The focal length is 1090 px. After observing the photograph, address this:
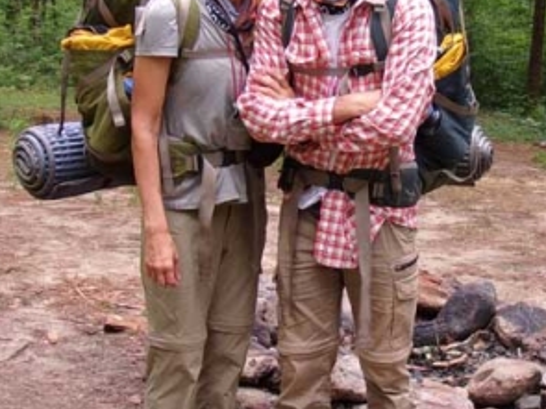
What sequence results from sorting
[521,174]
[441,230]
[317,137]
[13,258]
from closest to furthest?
1. [317,137]
2. [13,258]
3. [441,230]
4. [521,174]

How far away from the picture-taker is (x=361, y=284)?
3378 millimetres

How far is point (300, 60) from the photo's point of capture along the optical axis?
3331mm

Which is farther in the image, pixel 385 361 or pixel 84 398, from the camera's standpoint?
pixel 84 398

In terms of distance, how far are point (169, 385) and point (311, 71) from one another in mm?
1092

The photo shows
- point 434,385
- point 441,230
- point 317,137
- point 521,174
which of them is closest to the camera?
point 317,137

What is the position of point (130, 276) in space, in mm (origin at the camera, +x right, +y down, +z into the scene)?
(-884, 453, 7089)

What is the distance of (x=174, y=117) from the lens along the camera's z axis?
3.43 meters

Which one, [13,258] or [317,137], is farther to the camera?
[13,258]

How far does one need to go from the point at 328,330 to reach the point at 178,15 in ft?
3.58

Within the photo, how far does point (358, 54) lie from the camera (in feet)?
10.8

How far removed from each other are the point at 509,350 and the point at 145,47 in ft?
9.10

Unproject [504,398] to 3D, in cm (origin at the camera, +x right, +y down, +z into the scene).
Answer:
(99, 83, 458)

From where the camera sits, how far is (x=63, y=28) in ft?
67.2

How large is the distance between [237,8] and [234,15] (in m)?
0.04

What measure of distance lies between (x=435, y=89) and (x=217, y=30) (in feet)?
2.35

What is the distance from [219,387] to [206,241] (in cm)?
53

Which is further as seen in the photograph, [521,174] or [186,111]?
[521,174]

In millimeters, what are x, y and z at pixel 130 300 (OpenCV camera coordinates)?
(-815, 559, 6545)

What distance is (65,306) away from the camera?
636 cm

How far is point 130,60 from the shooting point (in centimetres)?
343

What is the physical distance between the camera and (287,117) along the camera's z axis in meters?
3.21

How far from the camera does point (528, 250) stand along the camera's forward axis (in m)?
8.17
